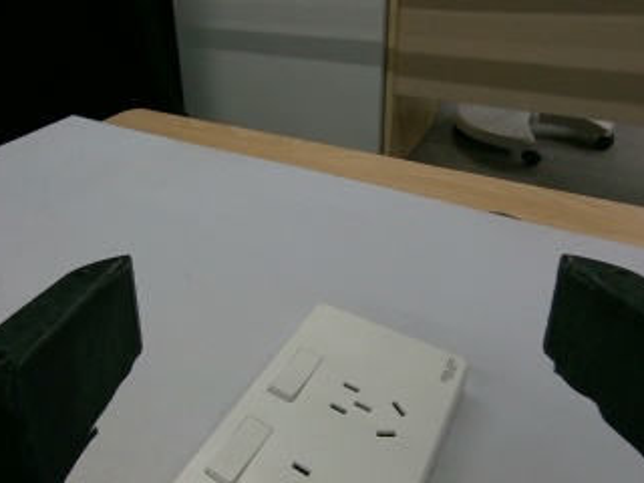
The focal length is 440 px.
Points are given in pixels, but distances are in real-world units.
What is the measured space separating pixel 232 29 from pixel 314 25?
332 mm

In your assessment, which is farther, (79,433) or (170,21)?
(170,21)

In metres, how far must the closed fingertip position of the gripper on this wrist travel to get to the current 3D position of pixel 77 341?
0.062

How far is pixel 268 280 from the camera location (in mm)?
301

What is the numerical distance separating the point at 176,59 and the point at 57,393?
5.932ft

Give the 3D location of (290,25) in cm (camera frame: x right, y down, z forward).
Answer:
(-10.5, -71.8, 144.3)

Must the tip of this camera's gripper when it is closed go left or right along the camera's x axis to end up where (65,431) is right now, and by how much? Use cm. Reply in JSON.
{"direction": "left", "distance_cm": 4.3}

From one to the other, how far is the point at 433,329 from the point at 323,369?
0.273 ft

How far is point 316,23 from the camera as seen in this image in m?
1.401

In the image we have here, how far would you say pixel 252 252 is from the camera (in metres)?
0.327

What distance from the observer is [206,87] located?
1737mm

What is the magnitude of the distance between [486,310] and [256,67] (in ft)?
4.973

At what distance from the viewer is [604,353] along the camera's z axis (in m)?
0.079

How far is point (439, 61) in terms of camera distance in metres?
1.332

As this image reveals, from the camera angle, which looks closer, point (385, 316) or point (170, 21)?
point (385, 316)

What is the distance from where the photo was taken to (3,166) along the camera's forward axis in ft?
1.525

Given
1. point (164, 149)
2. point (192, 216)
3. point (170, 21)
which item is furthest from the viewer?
point (170, 21)

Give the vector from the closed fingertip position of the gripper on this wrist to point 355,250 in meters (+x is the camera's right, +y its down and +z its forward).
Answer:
(0.020, 0.000, 0.212)

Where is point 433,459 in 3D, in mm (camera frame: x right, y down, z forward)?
(46, 91, 183)

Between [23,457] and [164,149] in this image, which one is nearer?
[23,457]

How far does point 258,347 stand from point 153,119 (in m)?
0.467

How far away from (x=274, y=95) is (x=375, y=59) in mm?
413

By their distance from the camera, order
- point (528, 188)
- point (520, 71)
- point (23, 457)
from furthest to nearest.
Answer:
1. point (520, 71)
2. point (528, 188)
3. point (23, 457)

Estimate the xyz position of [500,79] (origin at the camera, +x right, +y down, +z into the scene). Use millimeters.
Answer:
(515, -471, 1287)

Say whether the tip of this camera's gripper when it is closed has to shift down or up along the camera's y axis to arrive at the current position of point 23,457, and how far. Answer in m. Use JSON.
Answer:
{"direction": "down", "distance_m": 0.023}

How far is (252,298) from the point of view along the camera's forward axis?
0.287m

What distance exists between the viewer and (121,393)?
0.230 m
